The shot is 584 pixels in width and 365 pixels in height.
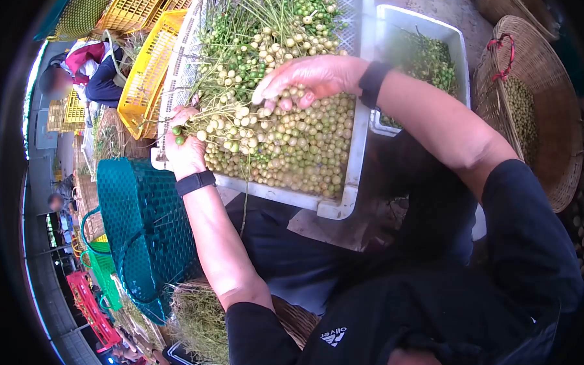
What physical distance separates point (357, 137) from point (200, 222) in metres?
0.282

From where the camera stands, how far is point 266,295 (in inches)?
10.87

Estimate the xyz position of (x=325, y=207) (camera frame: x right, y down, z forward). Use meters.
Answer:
(0.057, 0.042, 0.334)

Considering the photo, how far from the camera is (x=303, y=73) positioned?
22.6 cm

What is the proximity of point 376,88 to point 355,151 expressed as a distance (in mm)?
127

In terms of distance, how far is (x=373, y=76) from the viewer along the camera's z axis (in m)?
0.206

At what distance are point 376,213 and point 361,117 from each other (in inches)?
17.65

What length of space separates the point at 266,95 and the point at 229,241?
0.217 metres

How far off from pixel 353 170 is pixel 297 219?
1.503 feet

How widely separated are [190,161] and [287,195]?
0.625 feet

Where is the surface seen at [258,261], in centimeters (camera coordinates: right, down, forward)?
(-6.0, 13.9, 33.1)

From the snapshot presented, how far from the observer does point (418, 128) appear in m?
0.192

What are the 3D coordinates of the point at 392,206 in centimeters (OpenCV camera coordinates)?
(35.0, 8.6, 63.2)

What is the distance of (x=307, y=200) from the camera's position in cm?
36.8

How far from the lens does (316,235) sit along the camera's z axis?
731 mm

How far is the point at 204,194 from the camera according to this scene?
274 mm

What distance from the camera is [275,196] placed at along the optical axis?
388mm

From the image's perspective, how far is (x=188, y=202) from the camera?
0.894ft
